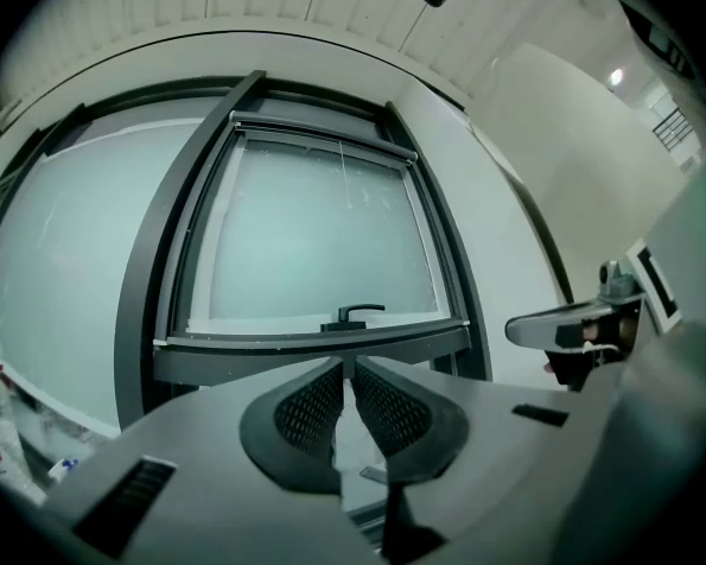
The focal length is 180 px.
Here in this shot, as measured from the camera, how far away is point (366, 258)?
563mm

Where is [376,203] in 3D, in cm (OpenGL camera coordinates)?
(9.4, 30.9, -66.1)

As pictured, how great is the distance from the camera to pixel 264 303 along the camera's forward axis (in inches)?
16.36

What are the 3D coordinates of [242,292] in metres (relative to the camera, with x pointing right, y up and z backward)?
(-0.274, -0.027, -0.402)

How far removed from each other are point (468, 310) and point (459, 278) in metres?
0.113

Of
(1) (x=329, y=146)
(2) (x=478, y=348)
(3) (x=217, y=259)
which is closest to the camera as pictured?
(3) (x=217, y=259)

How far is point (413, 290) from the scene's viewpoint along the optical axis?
0.596m

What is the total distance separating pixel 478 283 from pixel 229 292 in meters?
0.755

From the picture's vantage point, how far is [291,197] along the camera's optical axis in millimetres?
531

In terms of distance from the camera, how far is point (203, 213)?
14.87 inches

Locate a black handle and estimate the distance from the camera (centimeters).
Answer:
[344, 315], 44.0 centimeters

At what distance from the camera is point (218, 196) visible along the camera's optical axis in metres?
0.432

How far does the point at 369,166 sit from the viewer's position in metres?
0.729

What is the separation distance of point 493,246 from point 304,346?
2.047 feet

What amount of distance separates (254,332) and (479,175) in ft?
2.816

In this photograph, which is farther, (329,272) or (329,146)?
(329,146)

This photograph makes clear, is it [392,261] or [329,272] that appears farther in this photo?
[392,261]

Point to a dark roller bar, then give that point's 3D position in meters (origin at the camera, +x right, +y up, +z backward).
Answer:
(322,133), at (-0.119, 0.591, -0.575)

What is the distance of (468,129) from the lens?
0.505 m
